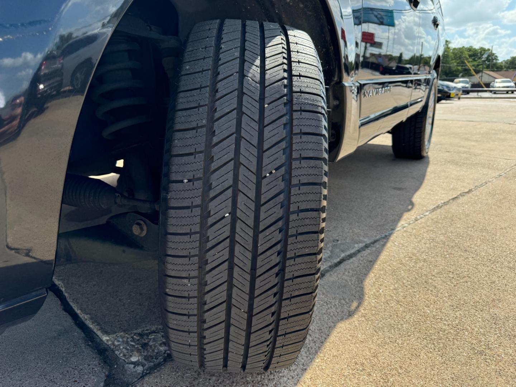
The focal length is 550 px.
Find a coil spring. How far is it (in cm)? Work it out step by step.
Position in the image: (120, 86)
Opposite edges: (115, 136), (119, 34)
Span in pixels = sqrt((119 - 115)^2 + (136 - 34)^2) = 102 px
Actual span ≈ 25.0 cm
Distance from the camera = focal length * actual span / span in pixels = 550 * 25.0 / 102 = 134.8 cm
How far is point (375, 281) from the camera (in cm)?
184.2
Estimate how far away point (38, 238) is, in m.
1.102
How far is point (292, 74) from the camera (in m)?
1.288
